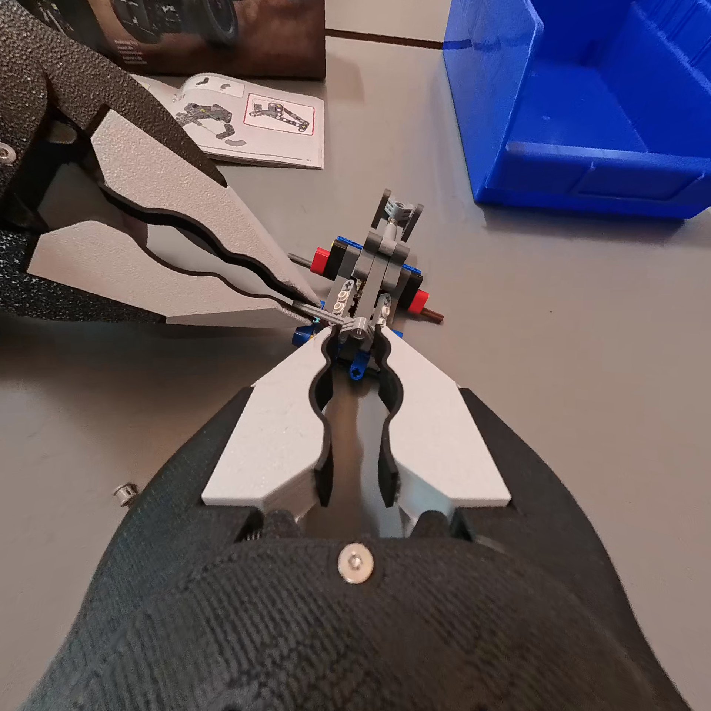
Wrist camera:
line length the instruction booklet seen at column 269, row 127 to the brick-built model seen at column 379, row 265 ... 20.0cm
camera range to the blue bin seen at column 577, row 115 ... 30.8cm
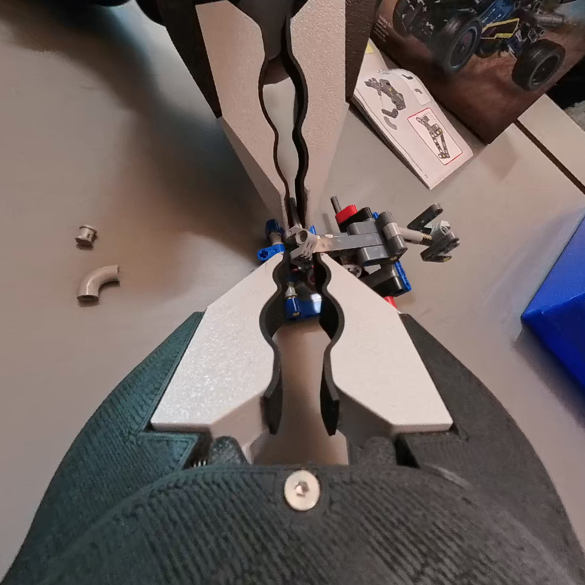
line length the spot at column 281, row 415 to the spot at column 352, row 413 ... 8.8cm
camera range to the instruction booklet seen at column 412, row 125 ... 28.2cm
